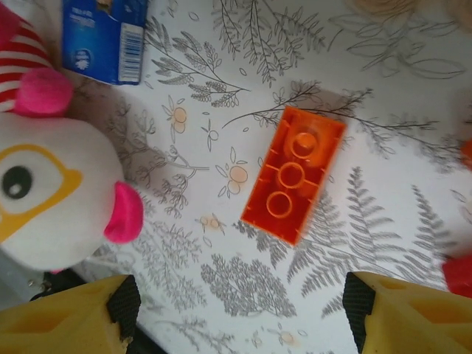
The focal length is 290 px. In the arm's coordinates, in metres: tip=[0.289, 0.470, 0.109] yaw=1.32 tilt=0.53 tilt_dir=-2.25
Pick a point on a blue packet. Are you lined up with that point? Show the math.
Blue packet: at (103, 37)
Going straight down, the gripper lands at: (293, 226)
Error right in the picture ~ -0.124 m
Error up in the picture ~ 0.102 m
Picture right, in the arm's axes = (cos(yaw), sin(yaw)) = (cos(1.32), sin(1.32)) = (0.248, 0.969)
Picture up, in the arm's axes = (-sin(yaw), cos(yaw)) = (-0.969, 0.248)
Move = error right * picture right + error up * picture up = -0.124 * (0.248, 0.969) + 0.102 * (-0.969, 0.248) = (-0.130, -0.095) m
New position = tip + move = (0.289, 0.470) + (-0.130, -0.095) = (0.159, 0.375) m
Distance to move = sqrt((-0.130)**2 + (-0.095)**2) = 0.161 m
Lined up (within 0.02 m)? 0.161 >= 0.02, so no
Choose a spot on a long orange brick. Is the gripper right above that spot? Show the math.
Long orange brick: at (293, 174)
Going straight down, the gripper lands at: (293, 226)
Error right in the picture ~ -0.004 m
Error up in the picture ~ 0.024 m
Picture right, in the arm's axes = (cos(yaw), sin(yaw)) = (cos(1.32), sin(1.32)) = (0.248, 0.969)
Picture up, in the arm's axes = (-sin(yaw), cos(yaw)) = (-0.969, 0.248)
Move = error right * picture right + error up * picture up = -0.004 * (0.248, 0.969) + 0.024 * (-0.969, 0.248) = (-0.024, 0.002) m
New position = tip + move = (0.289, 0.470) + (-0.024, 0.002) = (0.265, 0.472) m
Distance to move = sqrt((-0.024)**2 + 0.002**2) = 0.024 m
Lined up (within 0.02 m)? 0.024 >= 0.02, so no
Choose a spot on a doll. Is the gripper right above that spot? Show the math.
Doll: at (51, 192)
Going straight down, the gripper lands at: (293, 226)
Error right in the picture ~ -0.141 m
Error up in the picture ~ 0.009 m
Picture right, in the arm's axes = (cos(yaw), sin(yaw)) = (cos(1.32), sin(1.32)) = (0.248, 0.969)
Picture up, in the arm's axes = (-sin(yaw), cos(yaw)) = (-0.969, 0.248)
Move = error right * picture right + error up * picture up = -0.141 * (0.248, 0.969) + 0.009 * (-0.969, 0.248) = (-0.044, -0.134) m
New position = tip + move = (0.289, 0.470) + (-0.044, -0.134) = (0.245, 0.336) m
Distance to move = sqrt((-0.044)**2 + (-0.134)**2) = 0.141 m
Lined up (within 0.02 m)? 0.141 >= 0.02, so no
